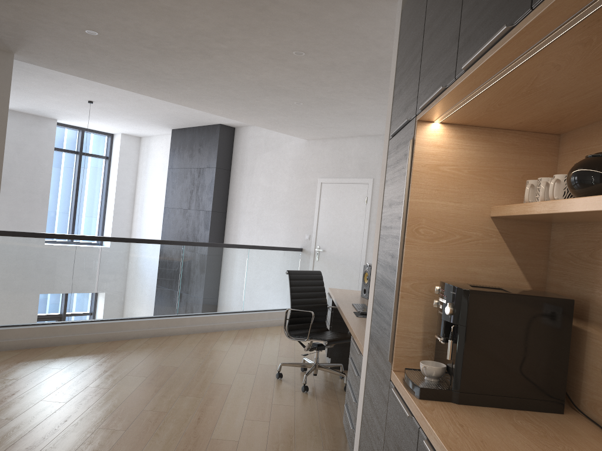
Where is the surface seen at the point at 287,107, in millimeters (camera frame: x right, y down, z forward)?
(-146, -1300, 5748)

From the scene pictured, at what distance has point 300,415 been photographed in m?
3.89

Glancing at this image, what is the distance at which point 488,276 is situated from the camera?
2125 mm

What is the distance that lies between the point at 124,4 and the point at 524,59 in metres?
2.79

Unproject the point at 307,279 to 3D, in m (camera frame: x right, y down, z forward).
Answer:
(0.06, 0.51, 4.93)

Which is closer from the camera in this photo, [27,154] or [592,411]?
[592,411]

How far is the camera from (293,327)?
187 inches

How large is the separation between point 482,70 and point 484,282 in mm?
984

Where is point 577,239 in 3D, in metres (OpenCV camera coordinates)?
(1.02, 0.05, 1.93)

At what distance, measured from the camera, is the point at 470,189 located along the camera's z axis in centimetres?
212

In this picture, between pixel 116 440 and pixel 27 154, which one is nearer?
pixel 116 440

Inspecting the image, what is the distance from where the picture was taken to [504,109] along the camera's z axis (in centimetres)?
183

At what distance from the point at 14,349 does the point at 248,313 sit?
2.85 metres

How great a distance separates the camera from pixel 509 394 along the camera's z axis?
1763mm

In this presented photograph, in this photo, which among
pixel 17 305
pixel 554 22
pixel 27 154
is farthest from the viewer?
pixel 27 154

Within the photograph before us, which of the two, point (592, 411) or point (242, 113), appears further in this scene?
point (242, 113)

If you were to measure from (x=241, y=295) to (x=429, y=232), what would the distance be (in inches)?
198

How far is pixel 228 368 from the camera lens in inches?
194

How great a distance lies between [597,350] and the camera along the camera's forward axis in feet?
5.71

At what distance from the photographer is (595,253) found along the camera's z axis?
1.81m

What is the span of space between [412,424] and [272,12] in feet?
8.31

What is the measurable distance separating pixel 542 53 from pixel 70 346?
16.8 feet

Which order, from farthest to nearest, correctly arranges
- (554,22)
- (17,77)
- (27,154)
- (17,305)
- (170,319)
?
1. (27,154)
2. (17,77)
3. (170,319)
4. (17,305)
5. (554,22)
